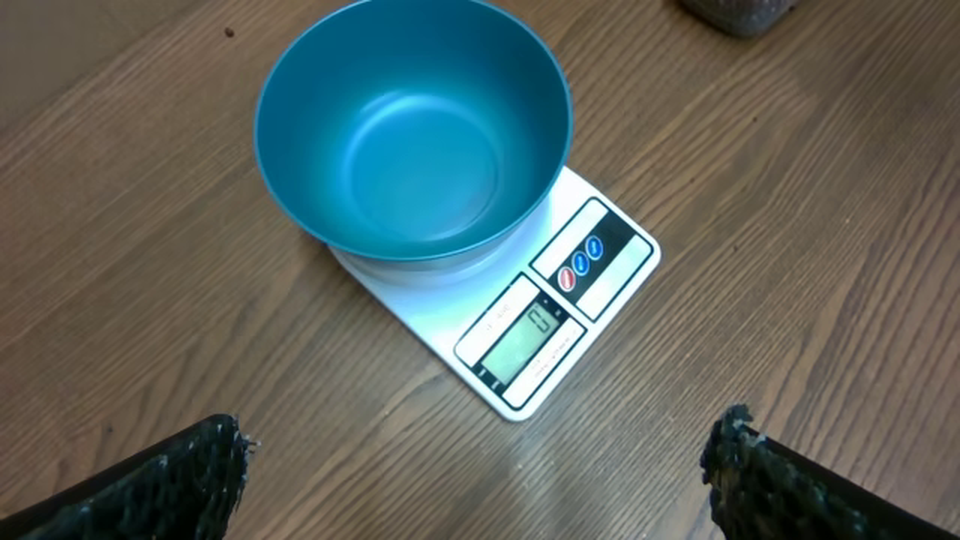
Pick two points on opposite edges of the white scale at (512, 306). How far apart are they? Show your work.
Real size: about 15.2 cm
Edges: (423, 341), (577, 175)
Apparent size = sqrt((577 - 423)^2 + (341 - 175)^2) = 226 px
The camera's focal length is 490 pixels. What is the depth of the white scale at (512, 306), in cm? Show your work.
Distance from the camera = focal length * real size / apparent size = 490 * 15.2 / 226 = 33.0 cm
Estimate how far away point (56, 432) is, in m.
0.303
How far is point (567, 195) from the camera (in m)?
0.328
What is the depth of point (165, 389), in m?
0.311
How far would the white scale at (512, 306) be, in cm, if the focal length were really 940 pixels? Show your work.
Distance from the camera = focal length * real size / apparent size = 940 * 15.2 / 226 = 63.2 cm
